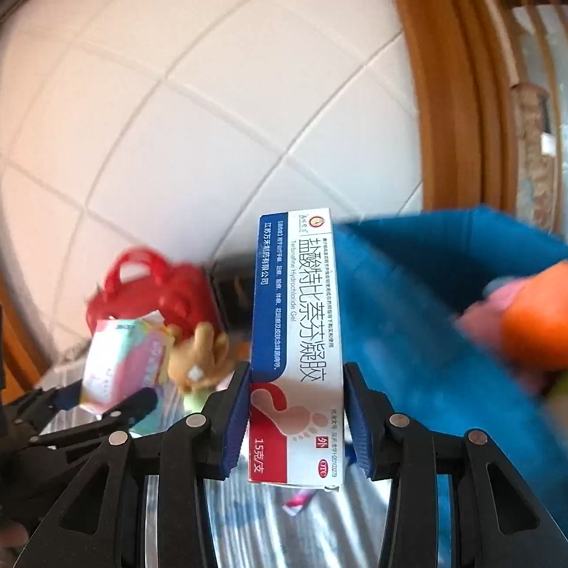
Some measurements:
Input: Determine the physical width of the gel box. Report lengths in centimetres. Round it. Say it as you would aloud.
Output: Four centimetres
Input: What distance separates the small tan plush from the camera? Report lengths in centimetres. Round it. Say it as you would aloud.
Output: Forty-two centimetres
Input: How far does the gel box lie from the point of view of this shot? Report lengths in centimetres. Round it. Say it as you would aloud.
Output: Eleven centimetres
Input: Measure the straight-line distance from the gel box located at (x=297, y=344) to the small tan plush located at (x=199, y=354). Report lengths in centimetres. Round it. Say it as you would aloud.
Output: Thirty-six centimetres
